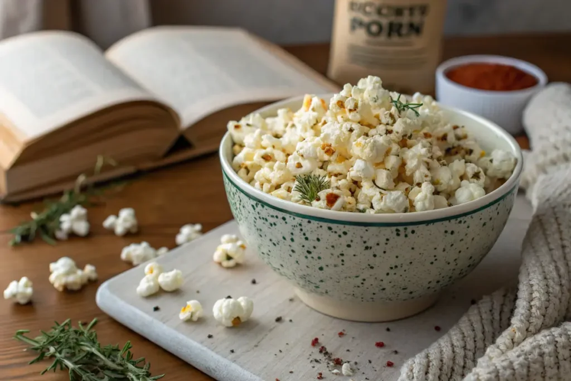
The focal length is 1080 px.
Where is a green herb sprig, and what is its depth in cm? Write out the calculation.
Location: (56, 209)
Edge pixels: (10, 245), (114, 161)
Apparent span = √((114 - 10)² + (245 - 161)²) = 134 px
Actual span ≈ 8.7 cm
Depth = focal length × actual span / apparent span = 1080 × 8.7 / 134 = 70.1 cm
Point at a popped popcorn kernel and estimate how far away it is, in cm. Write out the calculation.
Location: (233, 310)
Edge pixels: (213, 314), (253, 307)
Apparent span = √((253 - 213)² + (314 - 307)²) = 41 px
Actual span ≈ 2.1 cm
Depth = focal length × actual span / apparent span = 1080 × 2.1 / 41 = 55.3 cm
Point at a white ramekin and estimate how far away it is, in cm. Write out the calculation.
Location: (489, 99)
Edge pixels: (436, 83), (528, 99)
Apparent span = √((528 - 436)² + (99 - 83)²) = 93 px
Actual span ≈ 7.1 cm
Depth = focal length × actual span / apparent span = 1080 × 7.1 / 93 = 82.5 cm
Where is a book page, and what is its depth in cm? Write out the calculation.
Location: (212, 69)
Edge pixels: (107, 57), (337, 86)
Apparent span = √((337 - 107)² + (86 - 57)²) = 232 px
Actual span ≈ 18.4 cm
Depth = focal length × actual span / apparent span = 1080 × 18.4 / 232 = 85.7 cm
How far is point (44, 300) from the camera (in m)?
0.623
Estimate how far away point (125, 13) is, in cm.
101.6
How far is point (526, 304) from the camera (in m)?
0.549
